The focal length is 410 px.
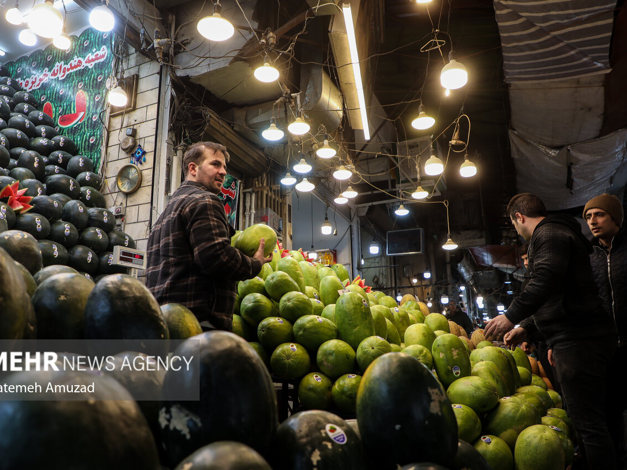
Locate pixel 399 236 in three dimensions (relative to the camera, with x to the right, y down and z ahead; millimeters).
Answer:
(2966, 58, 14327)

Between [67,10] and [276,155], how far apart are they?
4.66 m

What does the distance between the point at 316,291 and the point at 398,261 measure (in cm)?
1771

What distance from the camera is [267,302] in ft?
8.58

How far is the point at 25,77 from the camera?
26.8 ft

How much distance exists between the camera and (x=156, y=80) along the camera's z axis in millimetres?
6728

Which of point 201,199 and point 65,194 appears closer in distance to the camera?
point 201,199

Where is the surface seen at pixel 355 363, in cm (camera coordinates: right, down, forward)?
(23, 70, 224)

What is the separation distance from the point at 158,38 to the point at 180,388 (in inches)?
269

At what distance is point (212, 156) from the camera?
236 centimetres

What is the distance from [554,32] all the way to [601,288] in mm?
2521

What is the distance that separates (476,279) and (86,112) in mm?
19789

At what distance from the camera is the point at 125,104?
646cm

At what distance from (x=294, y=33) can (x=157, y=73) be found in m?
2.34

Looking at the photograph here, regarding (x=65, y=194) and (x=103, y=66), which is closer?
(x=65, y=194)

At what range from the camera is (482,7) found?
6.53 m

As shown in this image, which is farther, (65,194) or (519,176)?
(519,176)

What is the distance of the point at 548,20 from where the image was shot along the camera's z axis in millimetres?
3967

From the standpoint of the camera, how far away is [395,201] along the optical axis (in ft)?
40.4

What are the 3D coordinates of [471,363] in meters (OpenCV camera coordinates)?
(1.01, 0.83, 2.67)

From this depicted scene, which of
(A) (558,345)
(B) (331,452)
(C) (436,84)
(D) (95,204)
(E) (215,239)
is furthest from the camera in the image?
(C) (436,84)

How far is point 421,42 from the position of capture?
7.69m

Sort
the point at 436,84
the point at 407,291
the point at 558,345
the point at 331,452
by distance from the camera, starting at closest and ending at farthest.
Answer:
the point at 331,452, the point at 558,345, the point at 436,84, the point at 407,291
